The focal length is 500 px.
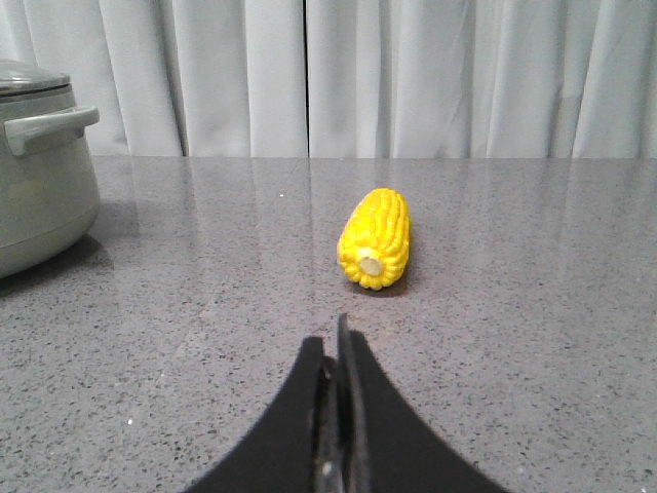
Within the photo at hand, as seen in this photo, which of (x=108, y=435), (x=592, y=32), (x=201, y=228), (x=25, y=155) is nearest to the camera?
(x=108, y=435)

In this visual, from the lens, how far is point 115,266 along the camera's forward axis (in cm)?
41.4

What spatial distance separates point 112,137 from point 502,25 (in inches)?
23.32

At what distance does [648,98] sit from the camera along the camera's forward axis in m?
0.708

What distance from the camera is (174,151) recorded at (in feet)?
2.606

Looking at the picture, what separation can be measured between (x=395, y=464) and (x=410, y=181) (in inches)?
23.33

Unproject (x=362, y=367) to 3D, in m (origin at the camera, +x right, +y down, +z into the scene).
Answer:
(0.007, 0.025, 0.096)

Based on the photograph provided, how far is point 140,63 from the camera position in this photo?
2.429 feet

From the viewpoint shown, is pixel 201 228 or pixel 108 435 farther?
pixel 201 228

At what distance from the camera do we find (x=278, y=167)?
71.7 cm

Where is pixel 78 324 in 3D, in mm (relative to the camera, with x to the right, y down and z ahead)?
(-161, 58, 333)

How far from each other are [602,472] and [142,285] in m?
0.312

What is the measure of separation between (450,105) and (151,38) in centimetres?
43.9

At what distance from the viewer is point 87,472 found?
8.61 inches

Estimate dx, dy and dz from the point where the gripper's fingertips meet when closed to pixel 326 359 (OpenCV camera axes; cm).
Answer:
(-0.3, -0.7, -1.5)

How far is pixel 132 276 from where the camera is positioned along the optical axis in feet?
1.304

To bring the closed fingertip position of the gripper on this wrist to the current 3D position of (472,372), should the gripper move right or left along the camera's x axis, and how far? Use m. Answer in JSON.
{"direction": "right", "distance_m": 0.078}

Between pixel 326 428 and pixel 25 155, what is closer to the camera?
pixel 326 428

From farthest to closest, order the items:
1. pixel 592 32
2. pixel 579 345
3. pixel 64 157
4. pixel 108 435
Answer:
pixel 592 32, pixel 64 157, pixel 579 345, pixel 108 435

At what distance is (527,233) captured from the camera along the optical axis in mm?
467

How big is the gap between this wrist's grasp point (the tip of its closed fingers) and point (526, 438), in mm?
158

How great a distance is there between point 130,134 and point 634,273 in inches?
27.27

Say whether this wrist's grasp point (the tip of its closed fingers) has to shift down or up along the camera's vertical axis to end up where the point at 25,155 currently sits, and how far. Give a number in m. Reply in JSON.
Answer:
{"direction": "up", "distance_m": 0.087}

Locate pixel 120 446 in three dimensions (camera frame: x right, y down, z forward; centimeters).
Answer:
(-9.3, 9.7, 23.3)

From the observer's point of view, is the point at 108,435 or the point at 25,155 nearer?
the point at 108,435

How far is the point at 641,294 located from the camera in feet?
1.169

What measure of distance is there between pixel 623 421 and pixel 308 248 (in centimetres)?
26.9
